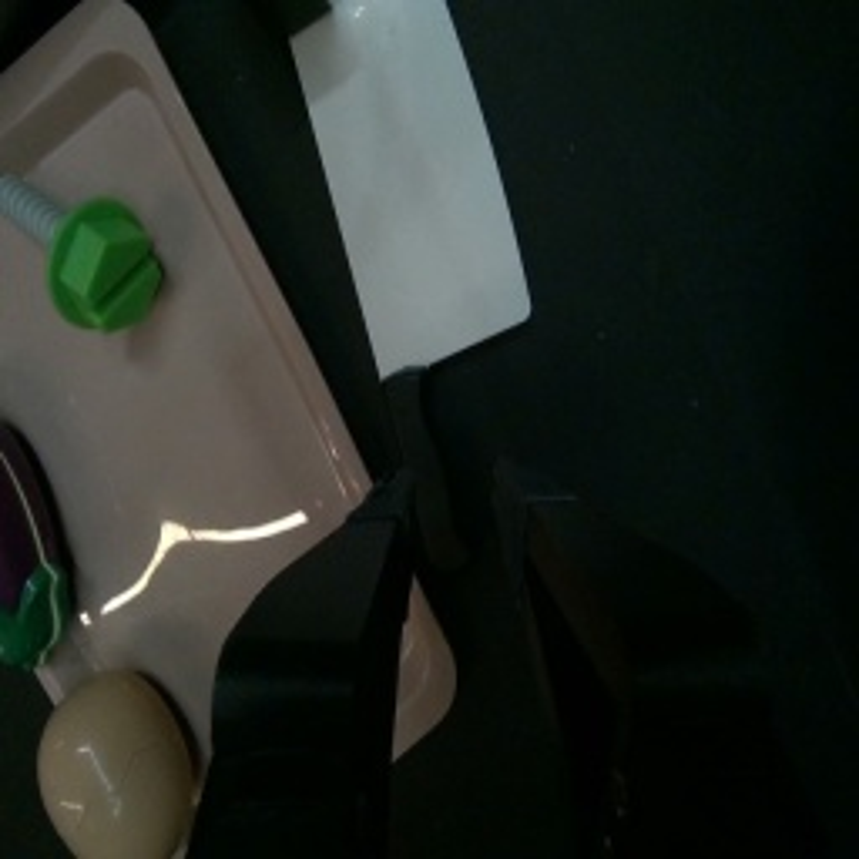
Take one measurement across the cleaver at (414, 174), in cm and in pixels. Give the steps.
Physical size ≈ 5.6 cm
Endpoints: (334, 196), (490, 154)
Apparent size = √((490 − 334)² + (196 − 154)²) = 162 px
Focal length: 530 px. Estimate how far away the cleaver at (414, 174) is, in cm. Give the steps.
Depth = focal length × physical size ÷ apparent size = 530 × 5.6 ÷ 162 = 18.3 cm
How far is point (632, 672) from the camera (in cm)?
7.1
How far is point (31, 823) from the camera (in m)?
0.238
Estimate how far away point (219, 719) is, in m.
0.071
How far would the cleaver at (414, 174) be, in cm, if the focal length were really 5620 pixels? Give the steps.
Depth = focal length × physical size ÷ apparent size = 5620 × 5.6 ÷ 162 = 194.3 cm
